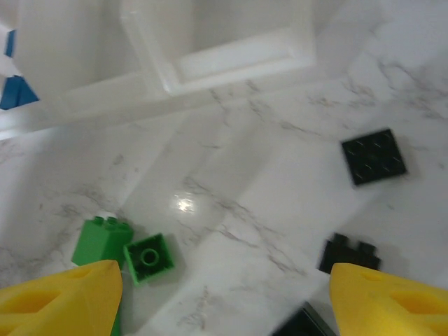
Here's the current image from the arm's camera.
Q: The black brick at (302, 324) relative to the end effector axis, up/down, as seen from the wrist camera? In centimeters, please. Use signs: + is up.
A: -8.6
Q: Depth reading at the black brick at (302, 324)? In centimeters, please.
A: 17.0
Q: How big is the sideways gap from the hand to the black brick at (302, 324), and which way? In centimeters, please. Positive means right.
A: +4.8
